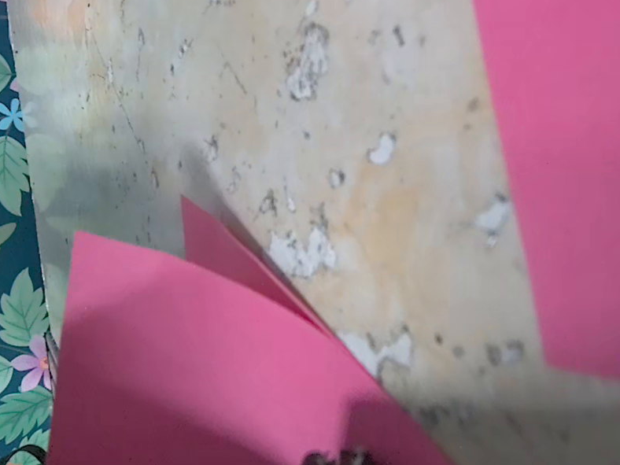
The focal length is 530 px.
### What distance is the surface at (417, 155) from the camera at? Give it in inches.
2.8 inches from the camera.

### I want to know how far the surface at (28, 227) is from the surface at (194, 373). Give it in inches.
That's roughly 21.5 inches.

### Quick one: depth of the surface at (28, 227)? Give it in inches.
Approximately 23.1 inches.

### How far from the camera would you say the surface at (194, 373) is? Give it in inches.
It's 4.7 inches away.

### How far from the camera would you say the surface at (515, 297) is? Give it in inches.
I'd say 2.4 inches.

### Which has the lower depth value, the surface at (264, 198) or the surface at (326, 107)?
the surface at (326, 107)

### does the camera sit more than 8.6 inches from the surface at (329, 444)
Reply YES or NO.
NO

